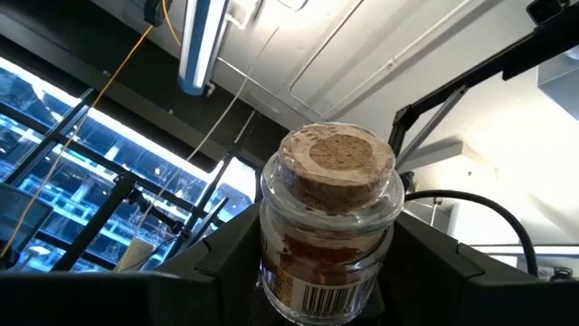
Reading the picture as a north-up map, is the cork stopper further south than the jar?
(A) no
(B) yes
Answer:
A
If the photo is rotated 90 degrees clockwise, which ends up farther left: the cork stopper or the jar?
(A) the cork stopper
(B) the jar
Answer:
B
